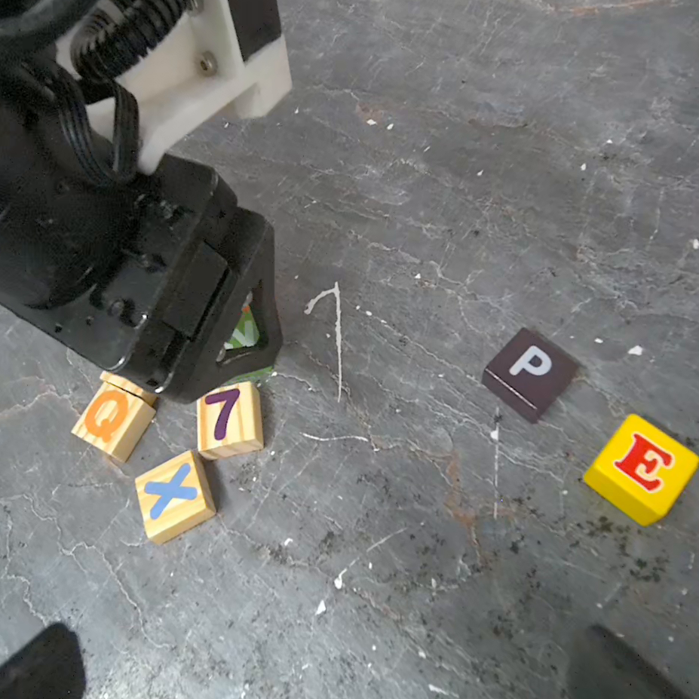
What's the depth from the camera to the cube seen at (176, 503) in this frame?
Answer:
around 23.5 centimetres
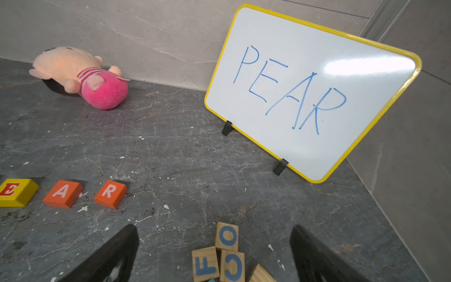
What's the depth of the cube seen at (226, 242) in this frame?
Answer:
around 20.8 centimetres
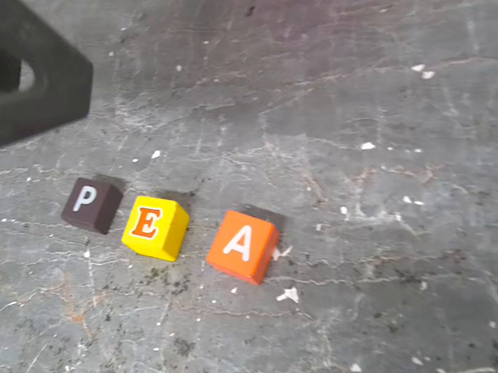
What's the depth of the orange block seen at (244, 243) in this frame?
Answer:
around 21.3 centimetres
